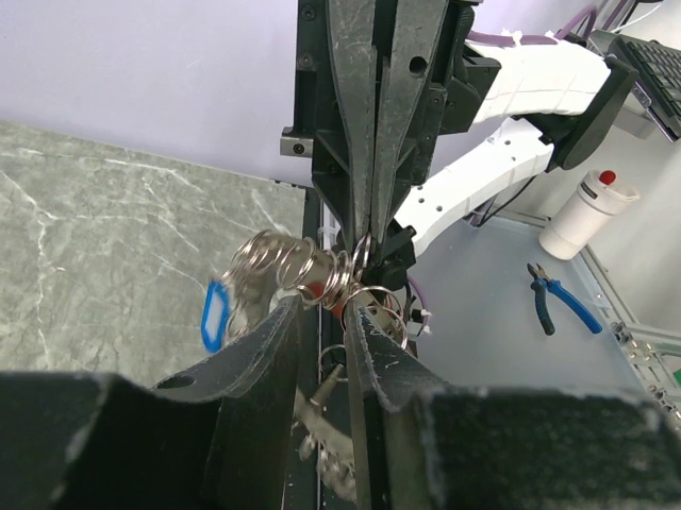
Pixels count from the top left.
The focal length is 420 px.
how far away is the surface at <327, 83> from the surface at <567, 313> 66 centimetres
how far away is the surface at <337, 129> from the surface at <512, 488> 18 centimetres
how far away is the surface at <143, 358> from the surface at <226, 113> 42 centimetres
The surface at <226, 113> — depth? 67 centimetres
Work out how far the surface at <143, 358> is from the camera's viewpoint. 43 centimetres
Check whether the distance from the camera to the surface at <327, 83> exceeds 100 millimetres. yes
